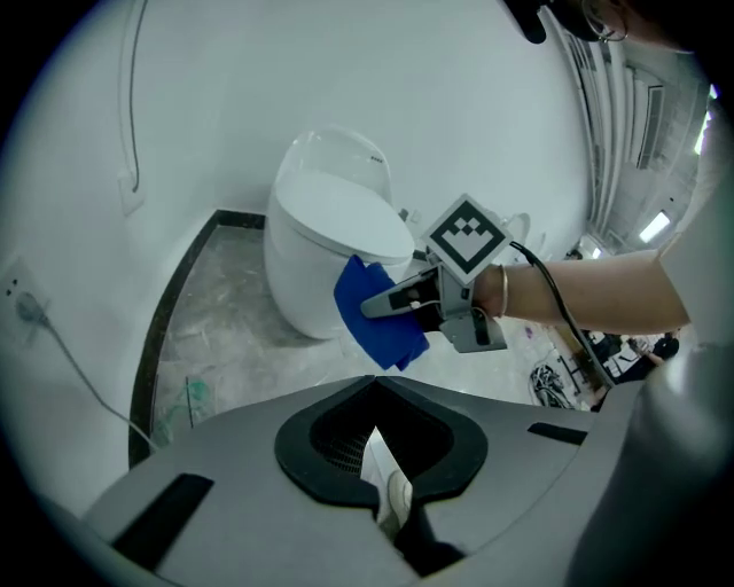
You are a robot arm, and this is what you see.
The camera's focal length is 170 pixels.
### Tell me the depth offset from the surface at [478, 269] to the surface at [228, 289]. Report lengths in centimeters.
around 42.4 cm

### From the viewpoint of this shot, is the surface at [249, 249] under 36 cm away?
no

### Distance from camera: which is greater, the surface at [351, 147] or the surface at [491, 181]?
the surface at [491, 181]

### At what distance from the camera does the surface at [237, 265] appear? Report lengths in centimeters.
around 64.8 cm

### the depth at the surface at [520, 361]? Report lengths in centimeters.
around 110.1 cm

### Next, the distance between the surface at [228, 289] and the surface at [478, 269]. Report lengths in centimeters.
around 76.1 cm

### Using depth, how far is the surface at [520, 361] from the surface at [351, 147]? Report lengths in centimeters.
around 179.9 cm

